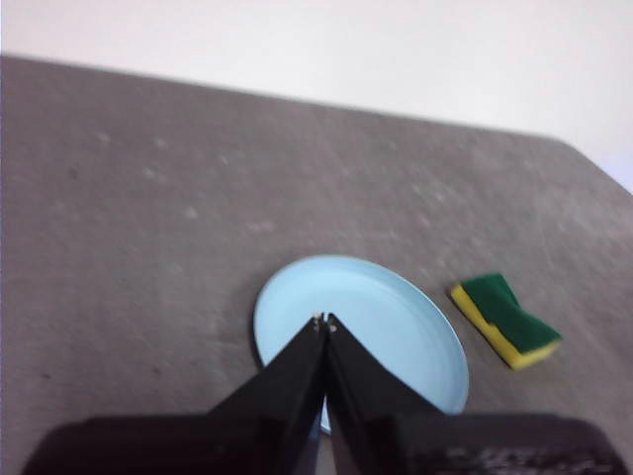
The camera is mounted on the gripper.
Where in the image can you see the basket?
Not in view
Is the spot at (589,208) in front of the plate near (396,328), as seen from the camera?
Nope
